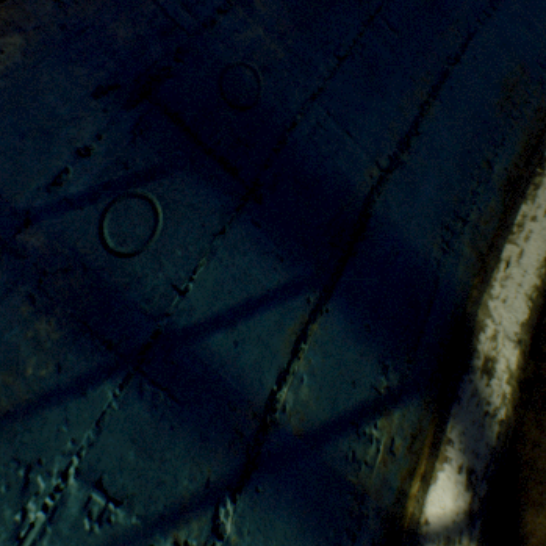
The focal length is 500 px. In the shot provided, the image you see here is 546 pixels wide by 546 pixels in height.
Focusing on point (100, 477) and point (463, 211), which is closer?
point (100, 477)

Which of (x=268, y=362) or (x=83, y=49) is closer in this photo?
(x=83, y=49)

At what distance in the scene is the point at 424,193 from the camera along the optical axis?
1.53m

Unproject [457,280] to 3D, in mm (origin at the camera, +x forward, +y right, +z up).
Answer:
(1583, 542, -8)

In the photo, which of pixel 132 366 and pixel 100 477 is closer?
pixel 100 477

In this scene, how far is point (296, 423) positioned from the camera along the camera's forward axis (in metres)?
1.19

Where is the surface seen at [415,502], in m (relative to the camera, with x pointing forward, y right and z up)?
(1.33, 0.32, -0.52)

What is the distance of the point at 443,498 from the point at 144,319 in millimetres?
856

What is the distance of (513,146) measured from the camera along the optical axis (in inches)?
69.4

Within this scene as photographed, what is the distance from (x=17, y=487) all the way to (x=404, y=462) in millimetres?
896

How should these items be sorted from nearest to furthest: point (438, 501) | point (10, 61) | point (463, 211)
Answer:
point (10, 61), point (438, 501), point (463, 211)

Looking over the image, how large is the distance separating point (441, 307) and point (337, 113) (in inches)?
24.8

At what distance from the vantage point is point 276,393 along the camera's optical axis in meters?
1.16

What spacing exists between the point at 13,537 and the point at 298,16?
1.32m

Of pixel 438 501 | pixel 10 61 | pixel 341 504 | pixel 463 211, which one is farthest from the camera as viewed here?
pixel 463 211

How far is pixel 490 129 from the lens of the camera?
1708 mm

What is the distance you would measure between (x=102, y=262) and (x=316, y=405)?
59cm

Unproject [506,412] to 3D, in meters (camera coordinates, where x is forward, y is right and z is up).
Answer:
(1.46, 0.60, -0.34)

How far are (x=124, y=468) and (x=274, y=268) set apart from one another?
52cm

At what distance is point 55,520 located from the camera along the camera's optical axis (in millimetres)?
864

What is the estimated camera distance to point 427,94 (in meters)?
1.56

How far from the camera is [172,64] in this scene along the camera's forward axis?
3.62 ft

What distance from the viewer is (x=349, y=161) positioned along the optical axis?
1.39 m
